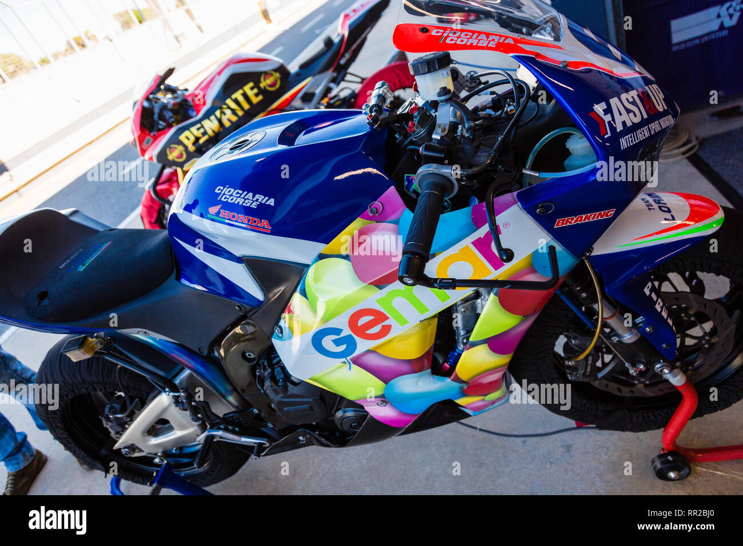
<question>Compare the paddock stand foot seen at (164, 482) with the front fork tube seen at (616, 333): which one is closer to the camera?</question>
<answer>That would be the front fork tube.</answer>
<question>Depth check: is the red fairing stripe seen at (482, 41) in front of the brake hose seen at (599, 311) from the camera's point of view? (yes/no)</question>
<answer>yes</answer>
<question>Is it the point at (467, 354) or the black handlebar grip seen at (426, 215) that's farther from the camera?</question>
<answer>The point at (467, 354) is the more distant one.</answer>
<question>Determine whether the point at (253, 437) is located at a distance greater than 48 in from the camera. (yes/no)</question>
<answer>yes</answer>
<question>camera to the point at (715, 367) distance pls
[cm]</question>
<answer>164.5 cm from the camera.</answer>
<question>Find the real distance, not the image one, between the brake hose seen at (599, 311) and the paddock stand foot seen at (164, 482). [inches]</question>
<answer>approx 49.9 in</answer>
